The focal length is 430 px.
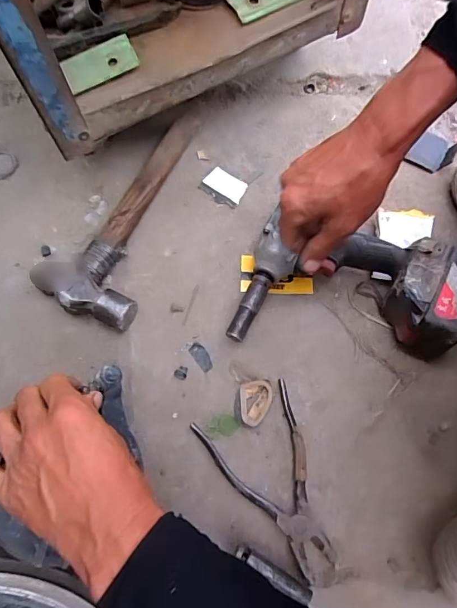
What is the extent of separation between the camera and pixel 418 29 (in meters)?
0.69

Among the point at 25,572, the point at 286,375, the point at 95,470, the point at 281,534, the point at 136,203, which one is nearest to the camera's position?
the point at 95,470

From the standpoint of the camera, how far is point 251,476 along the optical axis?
17.50 inches

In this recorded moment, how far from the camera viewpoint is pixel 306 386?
479 millimetres

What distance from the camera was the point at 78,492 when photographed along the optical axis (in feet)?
0.88

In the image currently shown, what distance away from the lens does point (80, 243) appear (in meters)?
0.55

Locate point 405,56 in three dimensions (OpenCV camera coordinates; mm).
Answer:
(269, -374, 669)

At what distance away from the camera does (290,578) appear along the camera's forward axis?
390 mm

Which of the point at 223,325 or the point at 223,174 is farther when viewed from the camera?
the point at 223,174

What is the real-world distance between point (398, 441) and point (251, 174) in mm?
376

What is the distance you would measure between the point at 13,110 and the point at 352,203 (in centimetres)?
48.9

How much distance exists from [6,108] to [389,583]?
2.384 feet

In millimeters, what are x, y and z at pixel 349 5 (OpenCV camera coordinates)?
(137, -339, 507)

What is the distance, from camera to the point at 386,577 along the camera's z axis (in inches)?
16.03

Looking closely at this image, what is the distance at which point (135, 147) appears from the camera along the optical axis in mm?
595

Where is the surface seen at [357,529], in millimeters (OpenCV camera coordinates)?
(131, 229, 425)

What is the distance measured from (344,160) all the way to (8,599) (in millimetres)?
432

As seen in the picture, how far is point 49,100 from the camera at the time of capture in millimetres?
417

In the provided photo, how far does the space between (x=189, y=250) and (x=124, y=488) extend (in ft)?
1.07

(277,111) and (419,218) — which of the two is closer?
(419,218)

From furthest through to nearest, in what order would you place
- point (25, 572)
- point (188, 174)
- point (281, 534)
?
point (188, 174) > point (281, 534) > point (25, 572)

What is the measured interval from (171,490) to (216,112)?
50.1 centimetres

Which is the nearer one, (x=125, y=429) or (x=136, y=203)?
(x=125, y=429)
